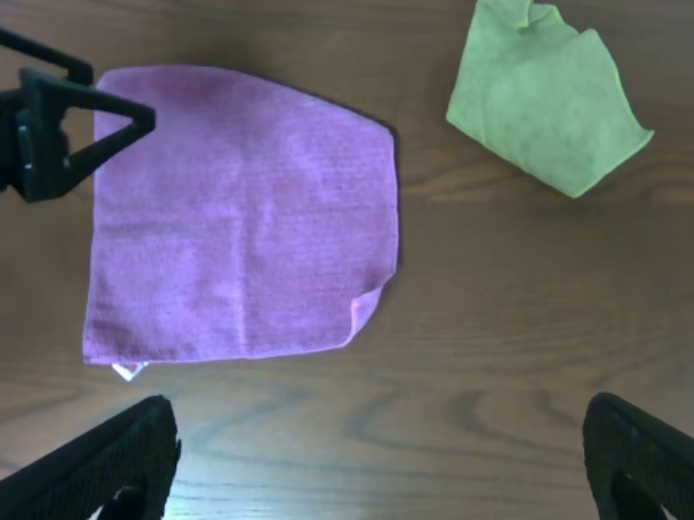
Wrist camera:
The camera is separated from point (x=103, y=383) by 43 cm.
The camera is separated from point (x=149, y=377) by 43 cm.
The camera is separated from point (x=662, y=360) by 42 cm.
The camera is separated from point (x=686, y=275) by 43 cm.
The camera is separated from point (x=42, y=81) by 23 cm.
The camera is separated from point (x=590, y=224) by 45 cm.
